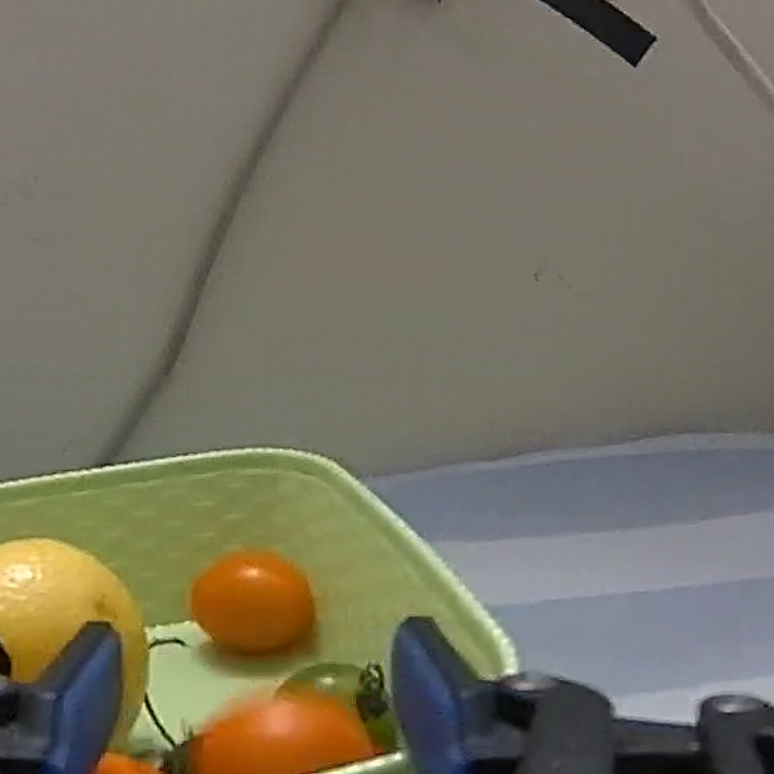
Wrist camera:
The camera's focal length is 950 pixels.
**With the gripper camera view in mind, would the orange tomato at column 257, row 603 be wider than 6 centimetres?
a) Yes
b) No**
b) No

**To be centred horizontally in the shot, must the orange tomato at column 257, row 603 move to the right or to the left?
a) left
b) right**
b) right

